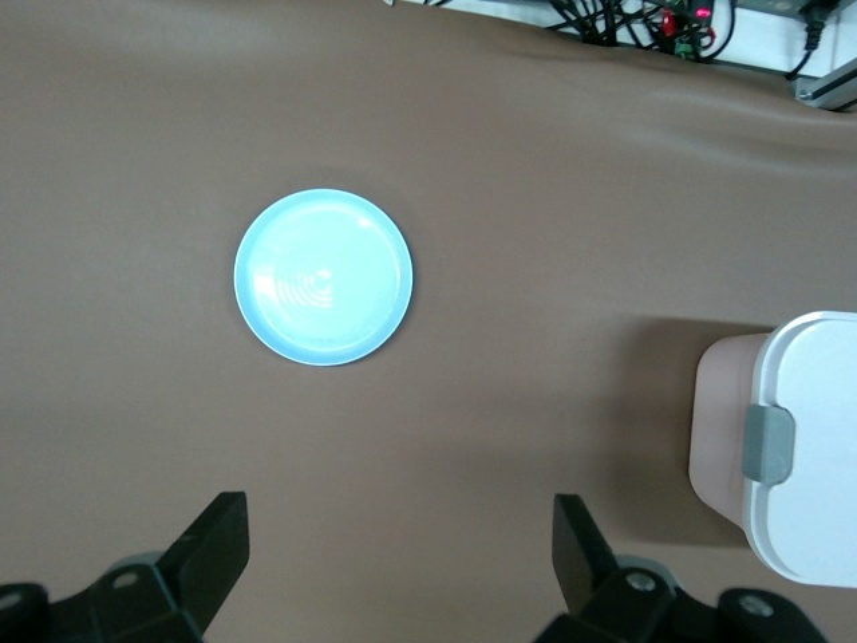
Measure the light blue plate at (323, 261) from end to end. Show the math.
Physical size ≈ 18.5 cm
Edge pixels: (323, 189), (323, 365)
Apparent size = 365 - 189 = 176 px
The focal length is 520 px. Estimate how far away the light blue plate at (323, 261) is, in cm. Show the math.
Distance = focal length * physical size / apparent size = 520 * 18.5 / 176 = 54.7 cm
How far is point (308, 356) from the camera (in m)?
0.547
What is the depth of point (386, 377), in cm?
56.5
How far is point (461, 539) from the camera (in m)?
0.569
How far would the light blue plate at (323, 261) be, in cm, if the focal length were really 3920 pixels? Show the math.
Distance = focal length * physical size / apparent size = 3920 * 18.5 / 176 = 412.0 cm
